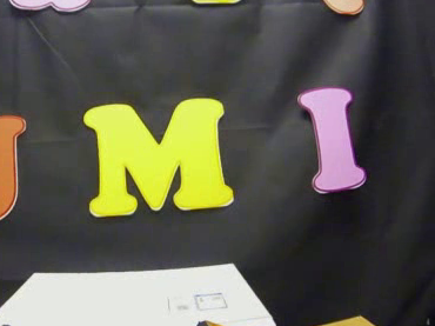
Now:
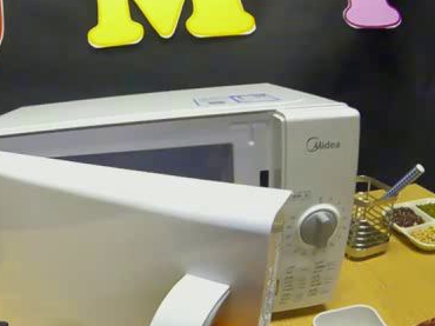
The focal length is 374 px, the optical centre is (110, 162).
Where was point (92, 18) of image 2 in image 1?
[94, 188]
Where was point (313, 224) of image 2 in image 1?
out of view
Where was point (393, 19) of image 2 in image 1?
[357, 180]
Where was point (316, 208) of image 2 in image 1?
out of view
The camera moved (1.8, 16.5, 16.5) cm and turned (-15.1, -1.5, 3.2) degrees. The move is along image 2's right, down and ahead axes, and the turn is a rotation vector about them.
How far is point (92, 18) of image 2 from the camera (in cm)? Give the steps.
Match in image 1: (94, 188)
Lens distortion: too large to triangulate
Depth ≈ 71.5 cm
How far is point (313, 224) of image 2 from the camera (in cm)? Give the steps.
Match in image 1: out of view, so can't triangulate
Depth ≈ 28.7 cm
